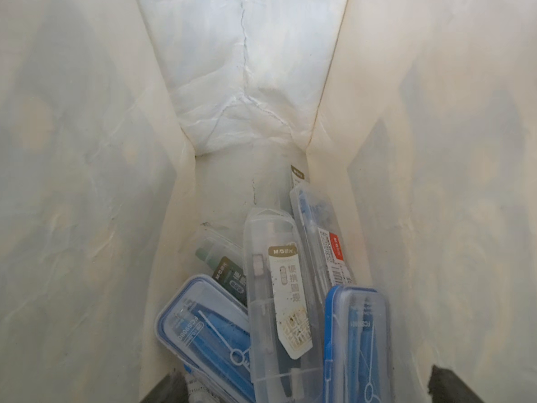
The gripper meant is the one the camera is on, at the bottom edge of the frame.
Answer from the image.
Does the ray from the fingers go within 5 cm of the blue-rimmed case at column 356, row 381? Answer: no
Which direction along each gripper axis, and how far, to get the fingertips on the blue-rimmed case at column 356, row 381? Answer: right: 3.0 cm, down: 8.2 cm and forward: 6.1 cm
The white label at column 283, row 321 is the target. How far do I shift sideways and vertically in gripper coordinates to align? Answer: left: 1.6 cm and down: 5.9 cm
